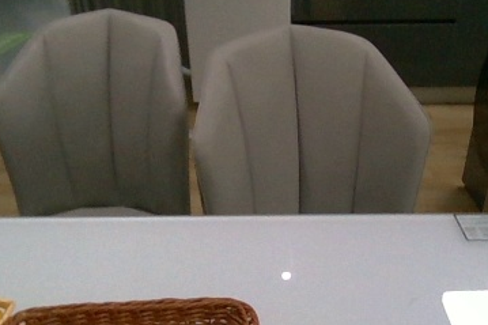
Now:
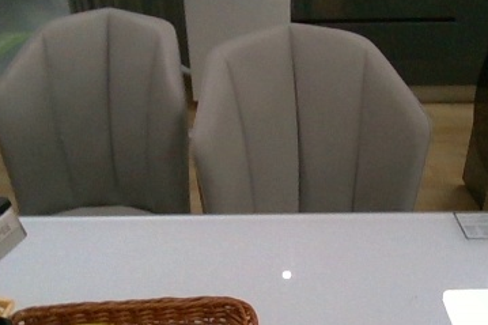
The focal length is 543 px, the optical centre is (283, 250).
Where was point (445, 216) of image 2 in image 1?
[445, 218]
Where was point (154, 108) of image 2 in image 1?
[154, 109]
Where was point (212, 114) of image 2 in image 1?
[213, 116]
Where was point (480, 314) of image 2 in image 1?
[480, 316]
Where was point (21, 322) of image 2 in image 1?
[22, 323]
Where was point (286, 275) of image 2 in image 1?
[286, 276]
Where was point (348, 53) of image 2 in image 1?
[349, 55]
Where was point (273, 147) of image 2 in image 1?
[274, 148]
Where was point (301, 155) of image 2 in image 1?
[301, 156]
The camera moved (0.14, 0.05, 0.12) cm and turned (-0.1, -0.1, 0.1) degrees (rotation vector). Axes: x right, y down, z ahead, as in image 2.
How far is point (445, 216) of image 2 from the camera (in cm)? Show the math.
Match in image 1: (445, 218)
Lens distortion: small
Corrected for the turn = (445, 218) rotated by (0.1, 0.1, -0.1) degrees = (446, 217)
Shift in x = 446 - 445 = 1 px, too small to triangulate
Depth by eye ≈ 84.5 cm
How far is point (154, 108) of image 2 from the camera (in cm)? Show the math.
Match in image 1: (154, 109)
Lens distortion: small
Corrected for the turn = (154, 109) rotated by (0.1, 0.1, -0.1) degrees = (155, 108)
Shift in x = 155 - 154 = 1 px, too small to triangulate
Depth by eye ≈ 109.8 cm
